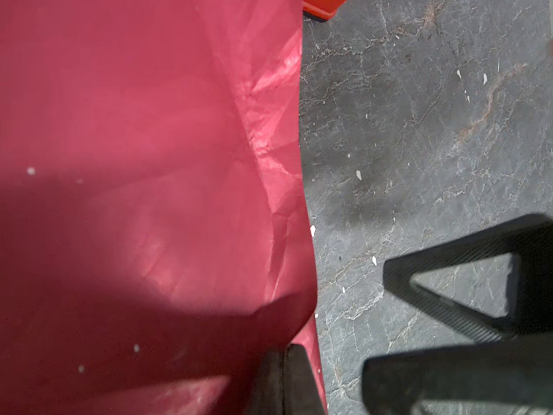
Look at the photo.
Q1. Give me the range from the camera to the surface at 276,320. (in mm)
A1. The depth is 96 millimeters.

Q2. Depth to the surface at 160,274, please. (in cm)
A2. The camera is 7.4 centimeters from the surface at 160,274.

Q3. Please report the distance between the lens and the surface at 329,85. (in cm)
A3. Somewhere near 20.4 centimeters.

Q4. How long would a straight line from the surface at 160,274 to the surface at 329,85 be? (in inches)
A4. About 6.5 inches.

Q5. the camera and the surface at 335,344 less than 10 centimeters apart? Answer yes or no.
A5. No.

